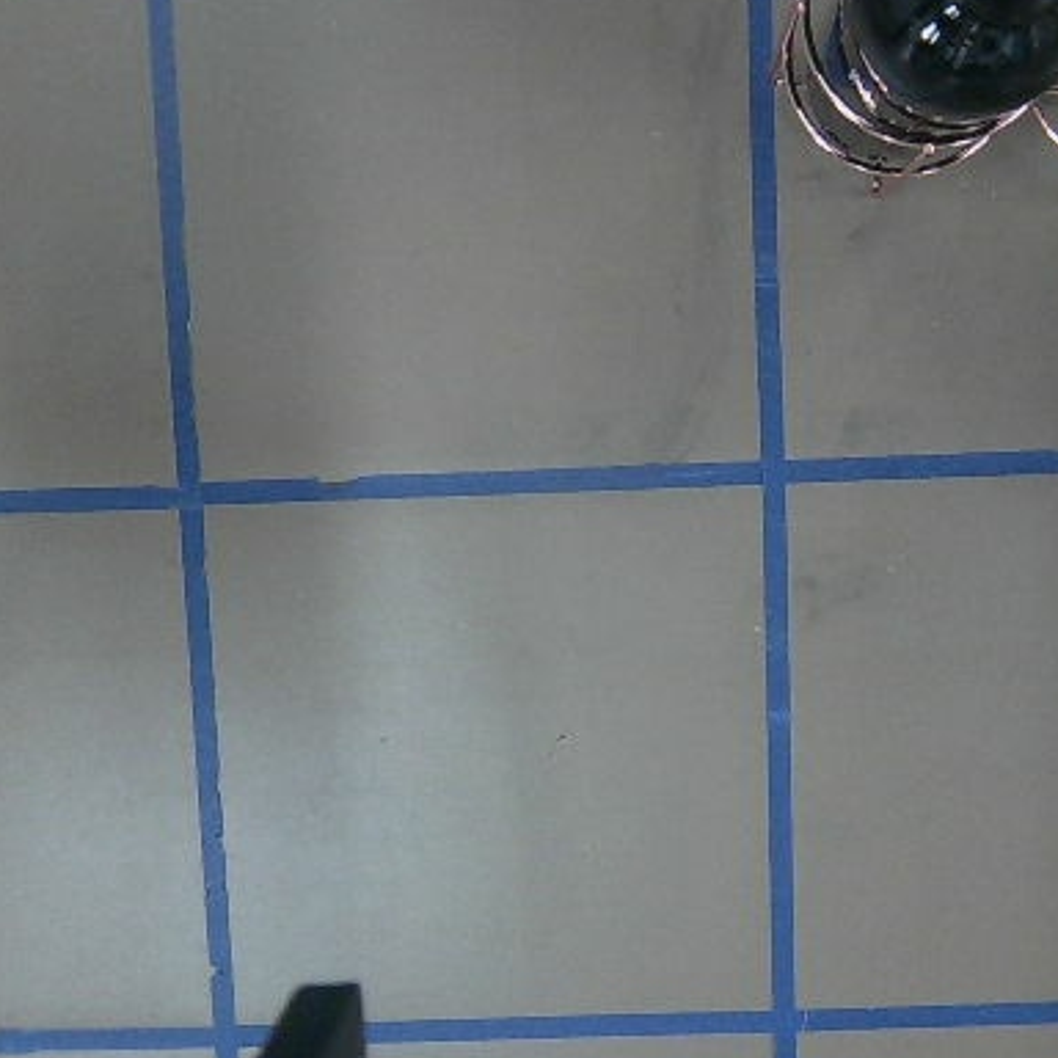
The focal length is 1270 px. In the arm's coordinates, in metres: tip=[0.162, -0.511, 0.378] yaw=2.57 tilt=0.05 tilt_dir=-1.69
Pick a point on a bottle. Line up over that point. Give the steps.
Bottle: pixel (971, 1)
Spot straight below the gripper: (704, 629)
Error right in the picture: about 0.071 m
Error up in the picture: about 0.189 m
Picture right, in the arm's axes = (cos(yaw), sin(yaw)) = (cos(2.57), sin(2.57)) = (-0.841, 0.541)
Picture up, in the arm's axes = (-sin(yaw), cos(yaw)) = (-0.541, -0.841)
Move = error right * picture right + error up * picture up = 0.071 * (-0.841, 0.541) + 0.189 * (-0.541, -0.841) = (-0.162, -0.121) m
New position = tip + move = (0.162, -0.511) + (-0.162, -0.121) = (0.000, -0.632) m
Length of the move = sqrt((-0.162)^2 + (-0.121)^2) = 0.202 m
Lined up already (within 0.02 m)? 0.202 >= 0.02, so no
